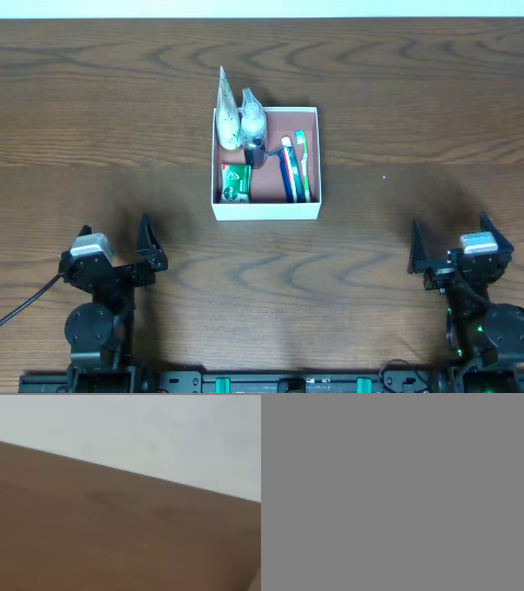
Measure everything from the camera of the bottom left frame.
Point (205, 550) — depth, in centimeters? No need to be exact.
approx. 48 centimeters
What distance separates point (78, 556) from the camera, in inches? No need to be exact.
approx. 16 inches
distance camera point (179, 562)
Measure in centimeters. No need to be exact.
approx. 45 centimeters
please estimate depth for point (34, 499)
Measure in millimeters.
approx. 496 millimeters
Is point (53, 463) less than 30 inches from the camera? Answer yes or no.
yes
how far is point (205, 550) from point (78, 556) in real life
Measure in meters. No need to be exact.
approx. 0.15 meters
